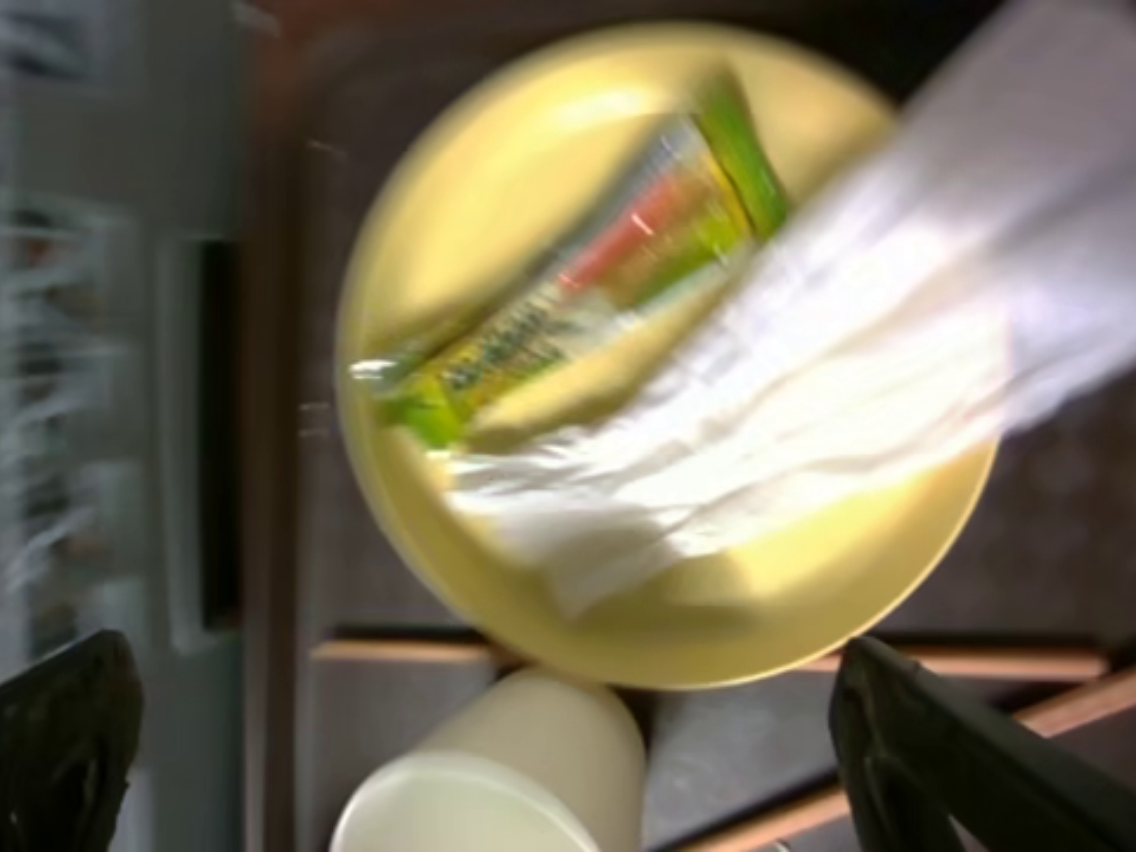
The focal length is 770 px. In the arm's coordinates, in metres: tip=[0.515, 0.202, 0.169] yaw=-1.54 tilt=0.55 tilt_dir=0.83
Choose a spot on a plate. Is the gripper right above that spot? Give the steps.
Plate: pixel (675, 581)
Going straight down, the gripper lands at: (682, 509)
Offset right in the image ≈ -0.002 m
Offset up in the image ≈ -0.024 m
Image right, in the arm's axes = (cos(yaw), sin(yaw)) = (cos(-1.54), sin(-1.54)) = (0.031, -1.000)
Image up, in the arm's axes = (-sin(yaw), cos(yaw)) = (1.000, 0.031)
Move = offset right × image right + offset up × image up = -0.002 × (0.031, -1.000) + (-0.024) × (1.000, 0.031) = (-0.024, 0.001) m
New position = tip + move = (0.515, 0.202) + (-0.024, 0.001) = (0.491, 0.203) m
Length of the move = √((-0.024)² + 0.001²) = 0.024 m
Lined up (within 0.02 m)? 0.024 ≥ 0.02, so no
